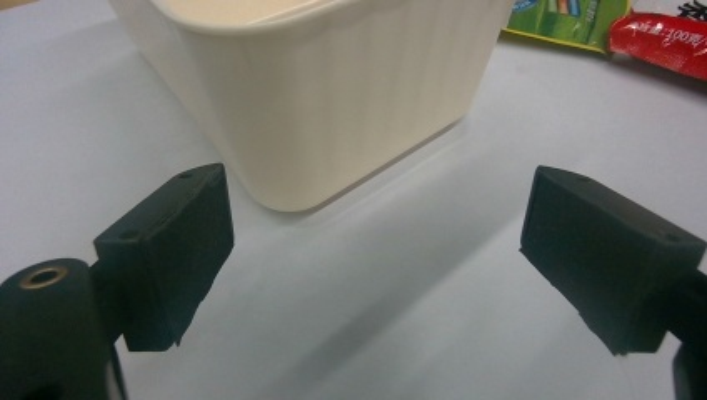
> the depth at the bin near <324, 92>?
Somewhere near 0.114m.
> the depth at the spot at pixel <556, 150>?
Somewhere near 0.191m.
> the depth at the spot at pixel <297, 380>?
Somewhere near 0.121m.
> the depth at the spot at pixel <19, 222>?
Somewhere near 0.165m.
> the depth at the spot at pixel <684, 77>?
Somewhere near 0.232m.
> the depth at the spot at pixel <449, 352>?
Somewhere near 0.127m.
